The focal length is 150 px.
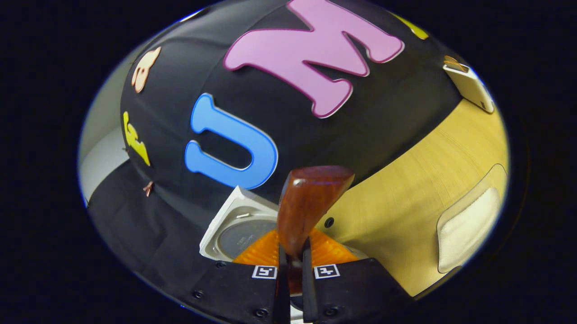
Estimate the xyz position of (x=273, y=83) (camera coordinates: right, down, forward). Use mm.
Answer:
(-34, -202, 264)

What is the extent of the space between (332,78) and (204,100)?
12.09 inches

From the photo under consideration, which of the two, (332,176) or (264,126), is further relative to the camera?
(264,126)

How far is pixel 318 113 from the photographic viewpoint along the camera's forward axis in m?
0.32

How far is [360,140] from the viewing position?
378mm

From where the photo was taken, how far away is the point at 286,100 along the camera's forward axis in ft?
0.96

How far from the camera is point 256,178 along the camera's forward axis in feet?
1.51

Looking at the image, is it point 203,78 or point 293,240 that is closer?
point 293,240

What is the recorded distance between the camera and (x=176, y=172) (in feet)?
1.33

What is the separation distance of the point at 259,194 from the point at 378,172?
47.8cm

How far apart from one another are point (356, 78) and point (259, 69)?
0.21m

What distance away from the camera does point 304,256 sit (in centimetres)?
8.3

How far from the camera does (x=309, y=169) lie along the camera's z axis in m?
0.08

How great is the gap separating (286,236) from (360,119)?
1.178 ft

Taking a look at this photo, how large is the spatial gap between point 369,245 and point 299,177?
440 millimetres

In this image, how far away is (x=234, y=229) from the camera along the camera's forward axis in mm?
237

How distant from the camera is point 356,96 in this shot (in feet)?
0.91

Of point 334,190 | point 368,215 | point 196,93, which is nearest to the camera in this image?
point 334,190

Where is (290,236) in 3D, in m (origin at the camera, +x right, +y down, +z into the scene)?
(0.001, 0.057, 0.090)

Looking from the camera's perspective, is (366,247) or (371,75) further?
(366,247)

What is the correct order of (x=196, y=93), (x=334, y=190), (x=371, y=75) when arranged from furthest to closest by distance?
(x=196, y=93) > (x=371, y=75) > (x=334, y=190)

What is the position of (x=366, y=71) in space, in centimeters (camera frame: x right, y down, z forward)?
(17.4, -24.2, 22.2)

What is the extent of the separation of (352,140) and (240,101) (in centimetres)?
32.2
